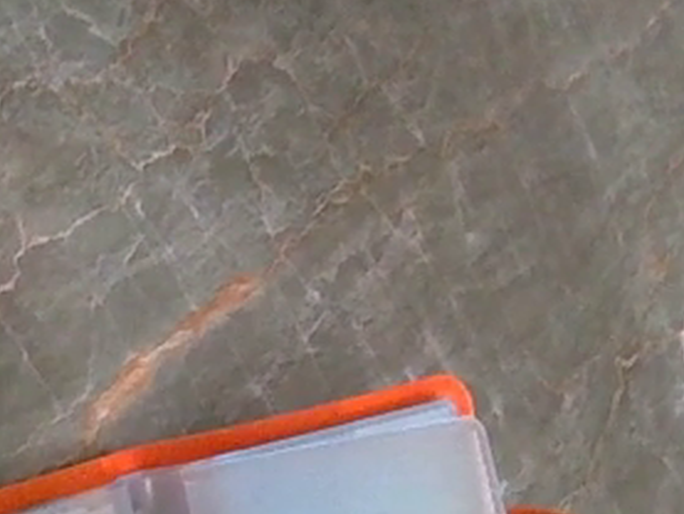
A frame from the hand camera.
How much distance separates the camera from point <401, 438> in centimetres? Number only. 18.9
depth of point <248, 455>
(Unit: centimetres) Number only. 17.2
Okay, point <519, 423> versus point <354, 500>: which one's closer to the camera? point <354, 500>
